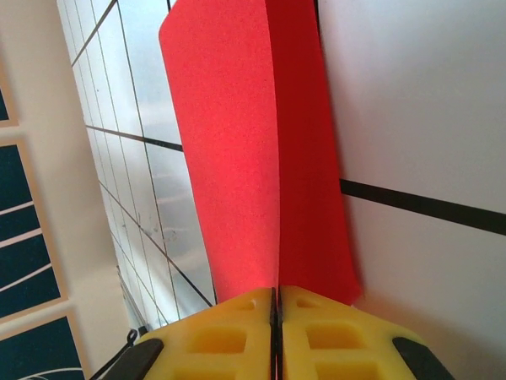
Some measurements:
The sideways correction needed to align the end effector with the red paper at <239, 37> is 1.1 cm left.
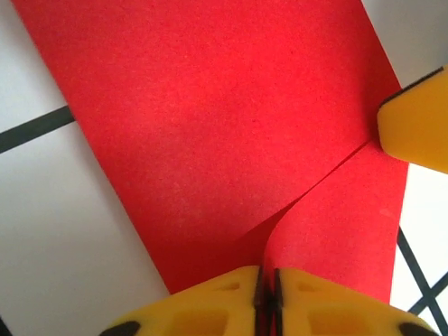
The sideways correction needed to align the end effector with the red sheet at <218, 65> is 1.4 cm left.
